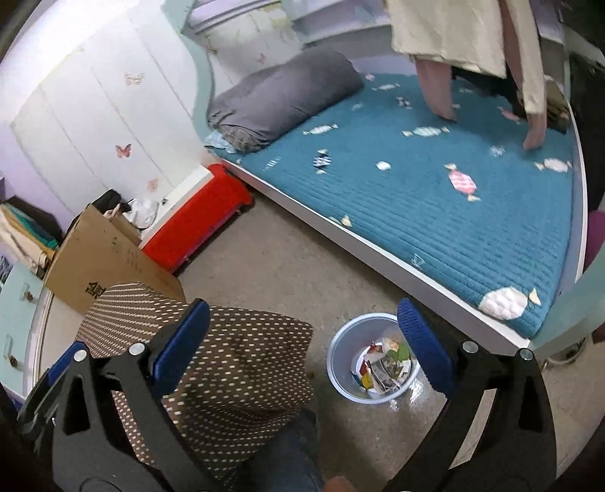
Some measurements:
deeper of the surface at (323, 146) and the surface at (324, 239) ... surface at (324, 239)
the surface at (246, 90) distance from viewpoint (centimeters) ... 124
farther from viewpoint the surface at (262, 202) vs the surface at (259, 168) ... surface at (262, 202)
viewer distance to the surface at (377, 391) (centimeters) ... 56
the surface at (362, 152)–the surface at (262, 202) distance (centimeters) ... 97
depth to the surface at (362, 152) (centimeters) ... 78
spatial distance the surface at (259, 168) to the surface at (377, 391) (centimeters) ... 99
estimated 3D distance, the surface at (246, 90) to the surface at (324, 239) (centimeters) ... 104
